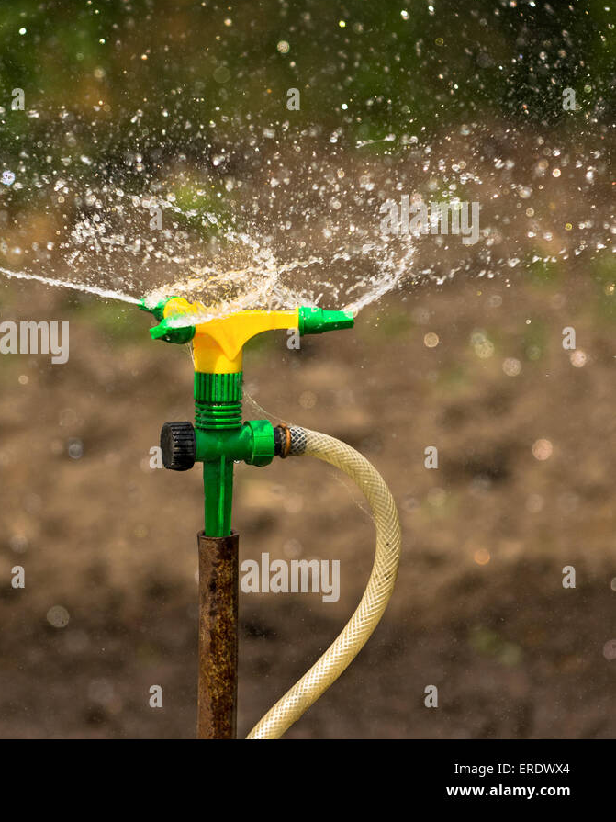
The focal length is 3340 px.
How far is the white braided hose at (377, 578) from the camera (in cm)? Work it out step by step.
Opposite edges: (309, 429), (278, 738)
True span ≈ 19.3 cm
Span in pixels = √((309 − 278)² + (738 − 429)²) = 311 px
Depth = focal length × true span ÷ span in pixels = 3340 × 19.3 ÷ 311 = 207.3 cm
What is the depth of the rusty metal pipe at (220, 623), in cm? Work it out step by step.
Opposite edges: (219, 537), (217, 739)
True span ≈ 12.4 cm
Span in pixels = √((219 − 217)² + (739 − 537)²) = 202 px
Depth = focal length × true span ÷ span in pixels = 3340 × 12.4 ÷ 202 = 205.0 cm
